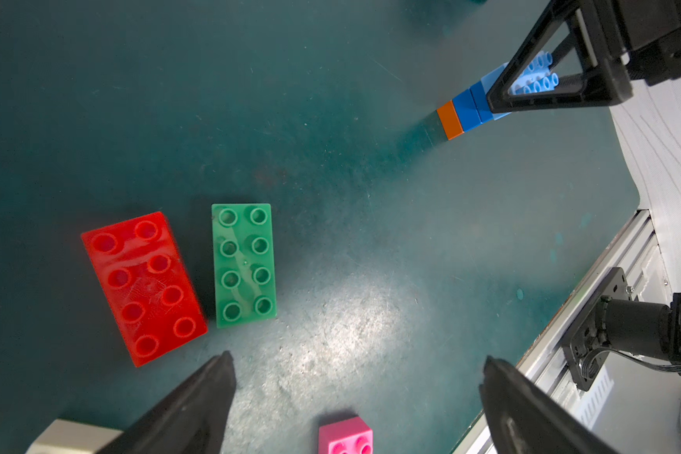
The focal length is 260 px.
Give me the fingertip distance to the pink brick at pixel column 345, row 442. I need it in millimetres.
It's 100 mm.
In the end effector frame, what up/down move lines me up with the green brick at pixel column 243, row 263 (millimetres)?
Go 6 mm up.
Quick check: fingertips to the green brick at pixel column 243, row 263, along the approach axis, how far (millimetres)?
Something like 59 mm.
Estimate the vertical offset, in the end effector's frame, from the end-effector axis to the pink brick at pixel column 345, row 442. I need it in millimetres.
The gripper should go 96 mm down.
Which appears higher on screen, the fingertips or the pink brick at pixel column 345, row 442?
In the picture, the fingertips appear higher than the pink brick at pixel column 345, row 442.
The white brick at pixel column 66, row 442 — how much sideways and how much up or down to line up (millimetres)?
It needs 126 mm left and 40 mm down.
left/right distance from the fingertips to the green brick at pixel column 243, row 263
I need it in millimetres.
Maybe 64 mm left.
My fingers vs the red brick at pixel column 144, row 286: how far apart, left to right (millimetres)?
Probably 103 mm left.
